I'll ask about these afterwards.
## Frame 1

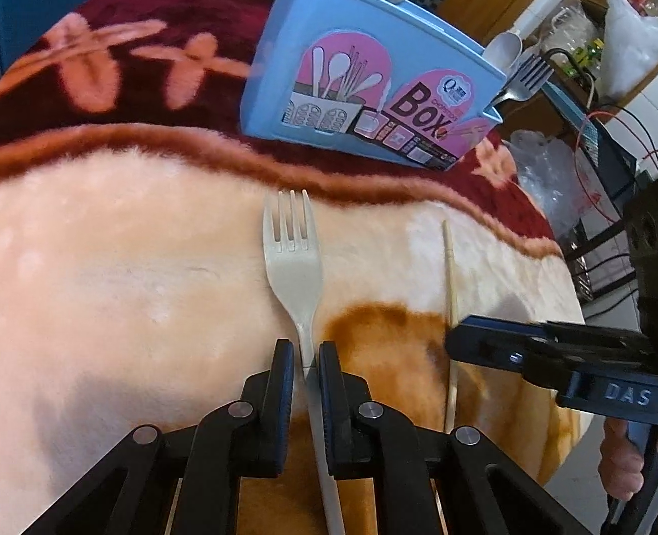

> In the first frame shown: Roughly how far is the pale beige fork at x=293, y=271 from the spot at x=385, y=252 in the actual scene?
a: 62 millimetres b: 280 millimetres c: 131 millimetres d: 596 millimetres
a
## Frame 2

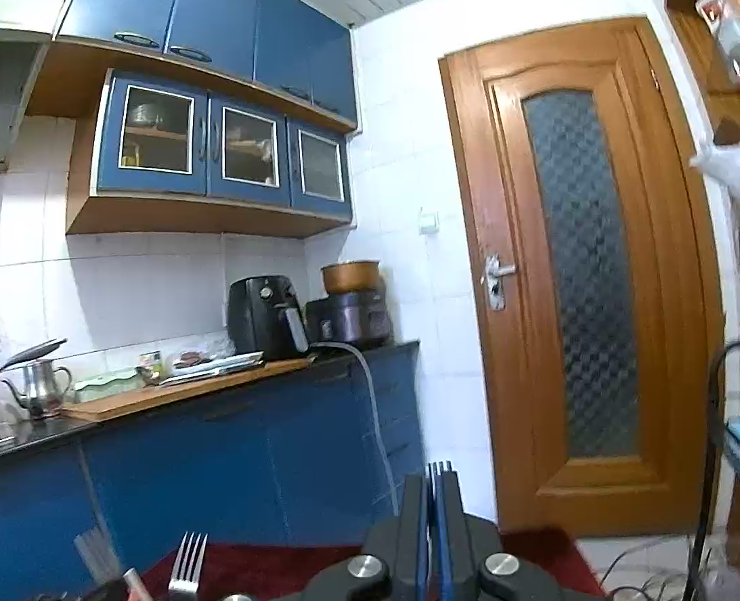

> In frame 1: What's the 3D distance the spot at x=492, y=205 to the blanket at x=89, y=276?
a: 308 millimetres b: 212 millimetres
a
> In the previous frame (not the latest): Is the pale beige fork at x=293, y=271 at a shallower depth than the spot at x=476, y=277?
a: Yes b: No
a
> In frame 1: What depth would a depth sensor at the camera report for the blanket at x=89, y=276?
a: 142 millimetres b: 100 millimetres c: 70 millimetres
b
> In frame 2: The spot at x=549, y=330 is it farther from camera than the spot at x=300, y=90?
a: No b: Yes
a
